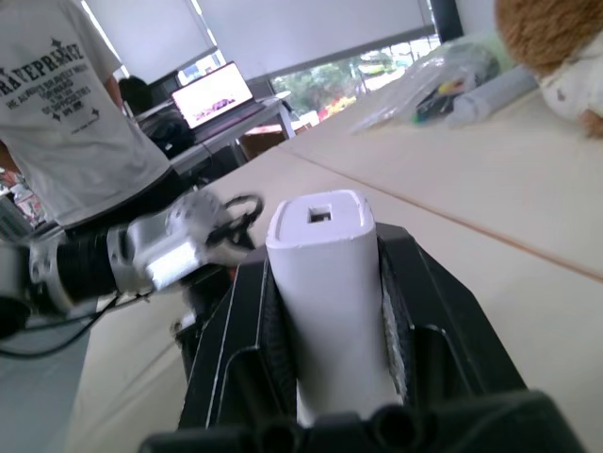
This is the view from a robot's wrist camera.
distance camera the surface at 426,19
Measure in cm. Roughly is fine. Estimated at 83 centimetres.
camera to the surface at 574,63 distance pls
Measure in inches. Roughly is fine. Somewhere near 11 inches.
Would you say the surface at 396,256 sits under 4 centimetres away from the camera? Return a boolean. false
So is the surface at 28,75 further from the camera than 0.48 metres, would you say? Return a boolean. true
